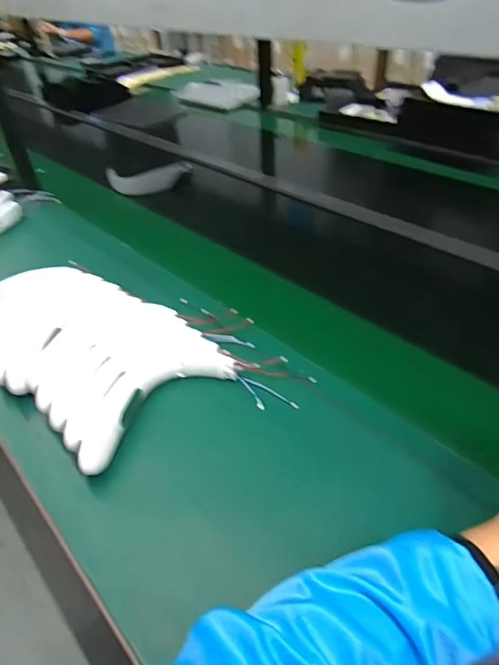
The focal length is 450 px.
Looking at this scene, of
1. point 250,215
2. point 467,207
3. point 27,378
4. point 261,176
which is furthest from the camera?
point 467,207

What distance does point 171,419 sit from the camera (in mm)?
606

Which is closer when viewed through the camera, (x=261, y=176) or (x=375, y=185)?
(x=261, y=176)

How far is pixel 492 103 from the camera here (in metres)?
1.188

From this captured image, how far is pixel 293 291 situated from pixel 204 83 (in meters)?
1.576

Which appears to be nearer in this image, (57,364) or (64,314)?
(57,364)

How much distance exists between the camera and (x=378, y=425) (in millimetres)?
561

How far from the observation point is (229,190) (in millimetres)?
1314

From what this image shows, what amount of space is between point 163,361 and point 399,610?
0.415m

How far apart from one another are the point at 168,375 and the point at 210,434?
10.0 cm

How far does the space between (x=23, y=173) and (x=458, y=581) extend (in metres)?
1.272

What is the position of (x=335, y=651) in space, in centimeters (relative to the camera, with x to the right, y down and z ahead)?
(5.5, 20.5, 28.9)

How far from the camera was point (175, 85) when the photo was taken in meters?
2.045

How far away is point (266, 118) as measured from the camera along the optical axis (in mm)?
1703

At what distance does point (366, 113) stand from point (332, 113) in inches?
4.35

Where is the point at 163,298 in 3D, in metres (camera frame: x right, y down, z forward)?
(-0.150, -0.059, 0.777)

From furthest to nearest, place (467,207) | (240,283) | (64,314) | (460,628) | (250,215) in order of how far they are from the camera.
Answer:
(467,207) → (250,215) → (240,283) → (64,314) → (460,628)

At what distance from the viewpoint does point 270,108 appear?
1.676 metres

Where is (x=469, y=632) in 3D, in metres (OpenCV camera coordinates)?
(0.148, 0.203, 0.308)

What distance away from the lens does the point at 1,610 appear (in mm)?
1124

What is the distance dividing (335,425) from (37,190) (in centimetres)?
102.2

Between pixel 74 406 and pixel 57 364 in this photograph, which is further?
pixel 57 364

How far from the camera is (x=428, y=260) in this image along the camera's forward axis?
1540mm
